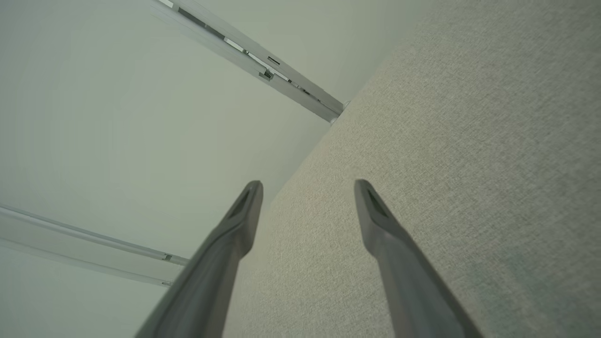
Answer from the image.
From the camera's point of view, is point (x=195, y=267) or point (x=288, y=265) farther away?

point (x=288, y=265)

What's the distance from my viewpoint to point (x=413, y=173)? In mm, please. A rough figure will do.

206

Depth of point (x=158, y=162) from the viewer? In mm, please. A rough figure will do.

765

